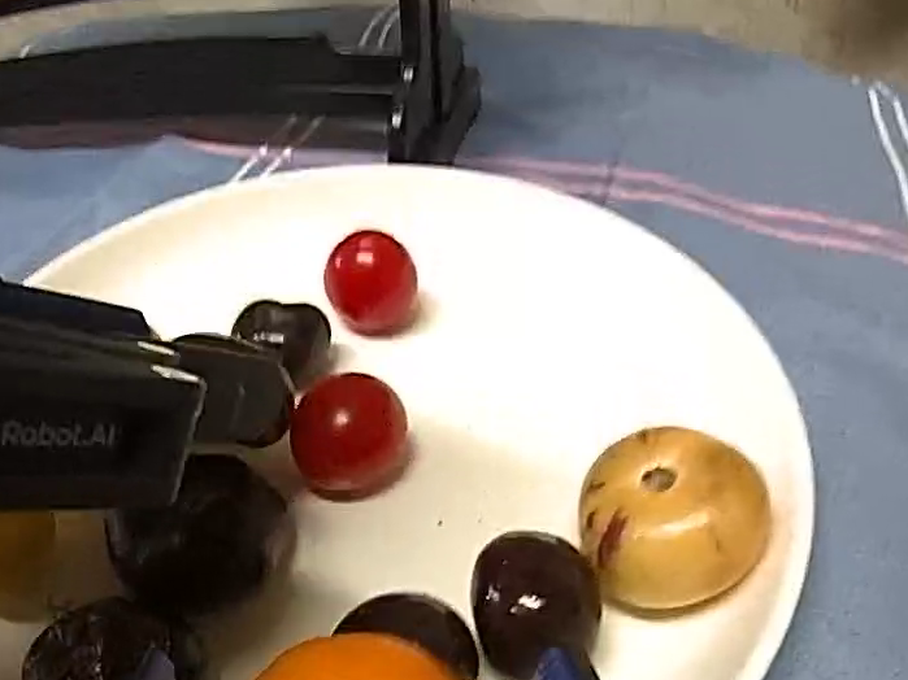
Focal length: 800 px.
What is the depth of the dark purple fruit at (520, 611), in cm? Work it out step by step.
Physical size ≈ 2.8 cm
Edge pixels: (480, 642), (586, 561)
Size in pixels = √((586 − 480)² + (642 − 561)²) = 133 px
Distance = focal length × physical size / size in pixels = 800 × 2.8 / 133 = 16.8 cm
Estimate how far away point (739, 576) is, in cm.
16.1
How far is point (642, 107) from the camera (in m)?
0.350
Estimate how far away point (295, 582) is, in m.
0.202
